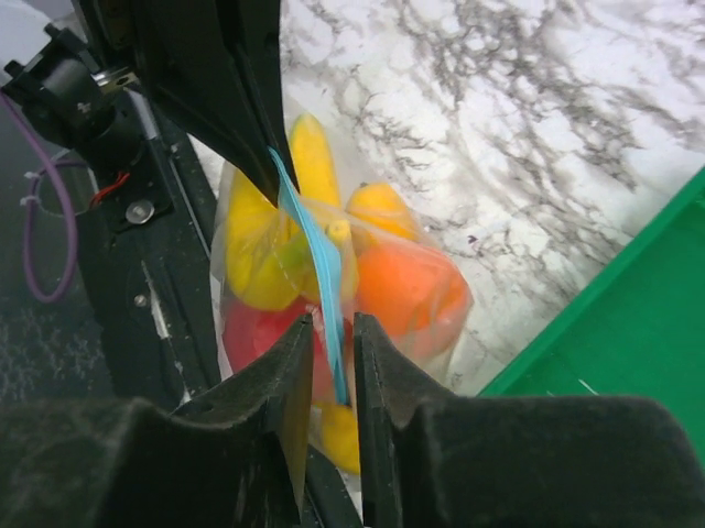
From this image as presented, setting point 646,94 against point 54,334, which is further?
point 646,94

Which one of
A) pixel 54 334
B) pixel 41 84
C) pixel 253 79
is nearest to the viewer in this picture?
pixel 253 79

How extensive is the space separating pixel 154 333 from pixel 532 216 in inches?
15.19

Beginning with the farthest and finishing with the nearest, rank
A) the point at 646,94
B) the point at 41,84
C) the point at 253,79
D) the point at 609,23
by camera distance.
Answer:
the point at 609,23
the point at 646,94
the point at 41,84
the point at 253,79

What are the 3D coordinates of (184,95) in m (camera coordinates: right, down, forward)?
(-0.076, -0.077, 0.190)

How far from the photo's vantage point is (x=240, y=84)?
172 mm

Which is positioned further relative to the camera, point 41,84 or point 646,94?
point 646,94

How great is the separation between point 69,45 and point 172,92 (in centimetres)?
26.5

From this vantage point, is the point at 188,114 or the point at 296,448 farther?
the point at 188,114

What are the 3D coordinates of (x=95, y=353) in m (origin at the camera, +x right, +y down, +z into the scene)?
(-0.250, 0.083, 0.410)

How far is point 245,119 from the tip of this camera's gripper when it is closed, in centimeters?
9.7

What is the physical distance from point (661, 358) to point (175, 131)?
0.553 meters

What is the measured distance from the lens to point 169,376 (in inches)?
15.56

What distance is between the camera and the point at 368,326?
0.129 meters

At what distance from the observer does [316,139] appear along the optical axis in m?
0.276

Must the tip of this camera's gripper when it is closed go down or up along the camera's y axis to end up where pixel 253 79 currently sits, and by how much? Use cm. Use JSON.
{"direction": "up", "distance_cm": 9.5}

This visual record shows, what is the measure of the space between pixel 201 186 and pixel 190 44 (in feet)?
1.157

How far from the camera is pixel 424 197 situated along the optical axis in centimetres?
44.5

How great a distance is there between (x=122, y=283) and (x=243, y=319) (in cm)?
28.9

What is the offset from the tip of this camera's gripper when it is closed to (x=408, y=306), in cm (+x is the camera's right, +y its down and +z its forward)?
(3.3, 0.1, 7.6)

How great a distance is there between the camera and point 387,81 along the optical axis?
0.511 metres

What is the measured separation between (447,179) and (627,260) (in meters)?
0.185

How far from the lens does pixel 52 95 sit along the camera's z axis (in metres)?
0.362

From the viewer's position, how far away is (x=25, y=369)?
410mm

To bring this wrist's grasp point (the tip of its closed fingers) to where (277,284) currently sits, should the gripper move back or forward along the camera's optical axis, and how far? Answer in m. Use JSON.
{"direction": "forward", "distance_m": 0.053}

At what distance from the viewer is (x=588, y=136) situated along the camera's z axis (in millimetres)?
456

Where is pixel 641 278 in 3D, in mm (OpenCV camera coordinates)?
(259, 11, 388)
